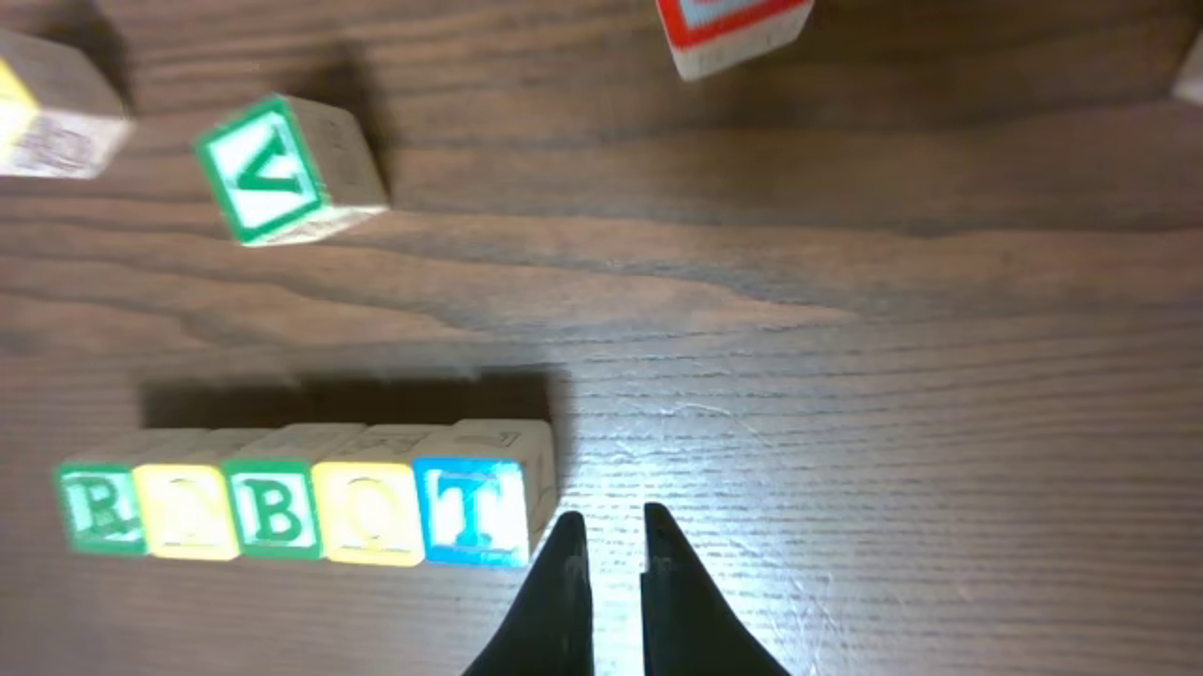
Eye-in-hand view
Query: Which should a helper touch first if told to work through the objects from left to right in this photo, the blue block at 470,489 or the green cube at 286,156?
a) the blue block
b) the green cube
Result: b) the green cube
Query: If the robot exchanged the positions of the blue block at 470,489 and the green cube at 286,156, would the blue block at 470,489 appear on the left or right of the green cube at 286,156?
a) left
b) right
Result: a) left
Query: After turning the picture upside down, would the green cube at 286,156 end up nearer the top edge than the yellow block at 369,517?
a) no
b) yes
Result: a) no
